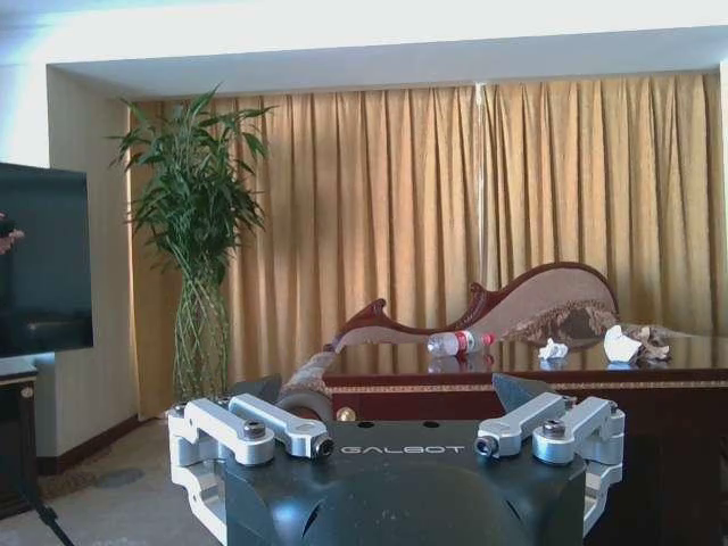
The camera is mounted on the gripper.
In this image, the depth of the surface at (256, 24) is roughly 2.37 m.
The camera's distance to the surface at (354, 282) comes out to 3.17 m.
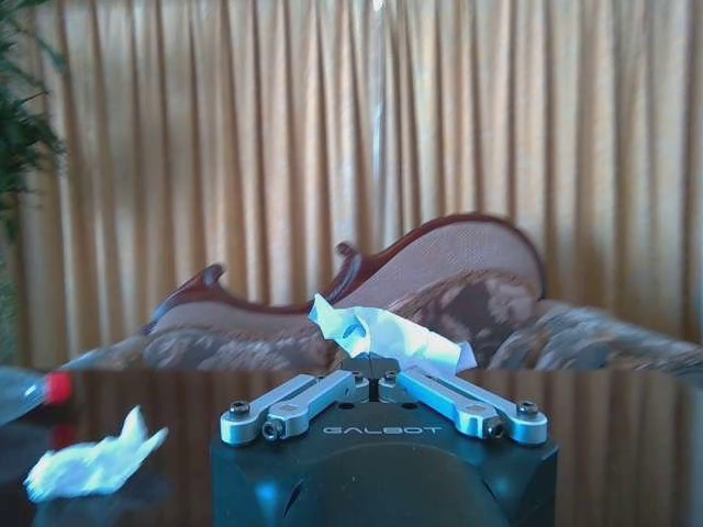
In this image, the depth of the surface at (535, 363) is roughly 1.09 m.
The camera's distance to the surface at (394, 269) comes out to 1.74 m.
